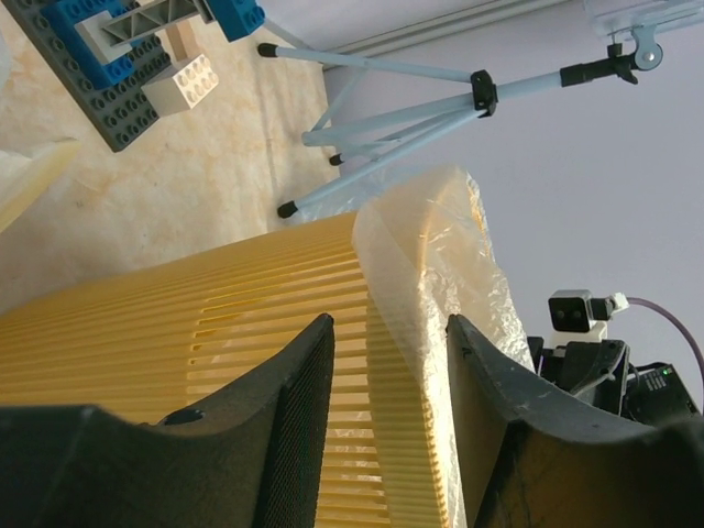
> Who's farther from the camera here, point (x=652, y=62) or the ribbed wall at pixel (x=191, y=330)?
point (x=652, y=62)
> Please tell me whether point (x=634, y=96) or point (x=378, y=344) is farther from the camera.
point (x=634, y=96)
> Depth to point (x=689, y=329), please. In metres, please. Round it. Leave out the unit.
0.77
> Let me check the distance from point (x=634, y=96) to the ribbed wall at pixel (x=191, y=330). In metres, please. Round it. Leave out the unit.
0.83
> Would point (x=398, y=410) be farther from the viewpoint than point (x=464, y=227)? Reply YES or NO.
NO
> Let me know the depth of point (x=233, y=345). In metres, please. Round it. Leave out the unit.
0.21
